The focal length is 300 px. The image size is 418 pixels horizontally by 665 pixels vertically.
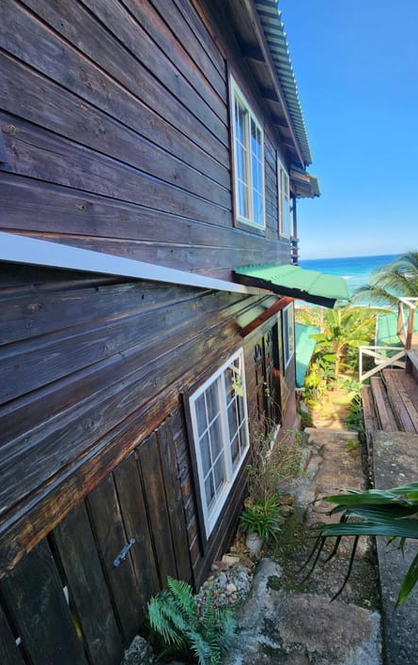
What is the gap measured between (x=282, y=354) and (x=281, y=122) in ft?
16.2

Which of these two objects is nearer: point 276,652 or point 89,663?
point 89,663

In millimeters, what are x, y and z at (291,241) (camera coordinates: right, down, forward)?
(2523, -2745, 9301)

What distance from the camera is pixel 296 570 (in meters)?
2.98

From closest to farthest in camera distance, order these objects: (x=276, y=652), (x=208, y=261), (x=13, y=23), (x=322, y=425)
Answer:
(x=13, y=23) < (x=276, y=652) < (x=208, y=261) < (x=322, y=425)

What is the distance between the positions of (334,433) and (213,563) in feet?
17.3

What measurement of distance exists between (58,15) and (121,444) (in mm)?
2222

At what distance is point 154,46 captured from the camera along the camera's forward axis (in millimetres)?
2277

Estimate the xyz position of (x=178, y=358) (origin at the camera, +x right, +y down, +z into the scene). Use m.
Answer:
(-0.26, 0.23, 2.60)

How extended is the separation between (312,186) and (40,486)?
11.0 meters

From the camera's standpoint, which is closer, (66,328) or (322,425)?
(66,328)

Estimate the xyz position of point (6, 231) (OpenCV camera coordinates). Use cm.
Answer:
(-82, -40, 124)

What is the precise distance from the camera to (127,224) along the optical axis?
198cm

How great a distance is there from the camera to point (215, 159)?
3406 mm

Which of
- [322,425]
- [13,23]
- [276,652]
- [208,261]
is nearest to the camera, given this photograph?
[13,23]

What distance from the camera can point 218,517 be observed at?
332 cm

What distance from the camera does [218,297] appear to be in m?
3.52

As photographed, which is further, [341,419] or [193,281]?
[341,419]

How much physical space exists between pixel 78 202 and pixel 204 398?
2.20 m

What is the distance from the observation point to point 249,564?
10.9 ft

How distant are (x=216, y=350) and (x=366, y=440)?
4.67m

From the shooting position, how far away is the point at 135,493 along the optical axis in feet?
6.45

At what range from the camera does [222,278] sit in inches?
140
